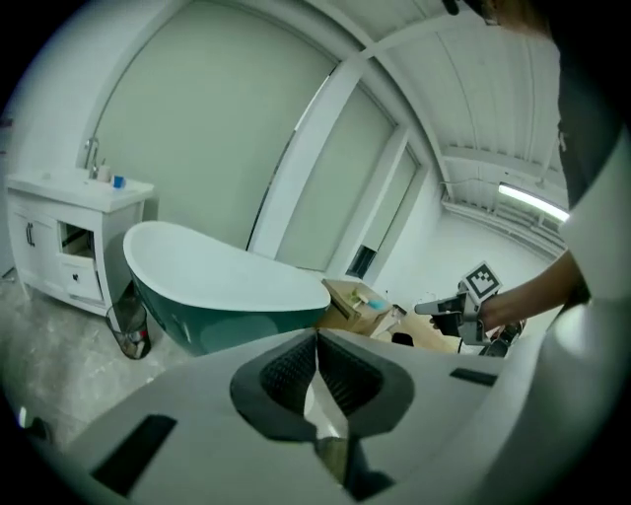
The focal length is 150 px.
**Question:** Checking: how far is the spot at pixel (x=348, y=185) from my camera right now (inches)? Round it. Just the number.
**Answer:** 65

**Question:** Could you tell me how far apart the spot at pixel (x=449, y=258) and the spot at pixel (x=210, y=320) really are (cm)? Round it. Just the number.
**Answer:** 420

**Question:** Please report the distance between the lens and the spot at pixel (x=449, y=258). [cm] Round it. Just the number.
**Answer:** 279

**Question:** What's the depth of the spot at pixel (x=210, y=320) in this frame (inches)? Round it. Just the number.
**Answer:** 18

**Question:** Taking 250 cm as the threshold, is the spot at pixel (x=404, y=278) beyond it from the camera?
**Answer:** yes

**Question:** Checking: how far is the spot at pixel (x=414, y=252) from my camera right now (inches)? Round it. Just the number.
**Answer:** 121

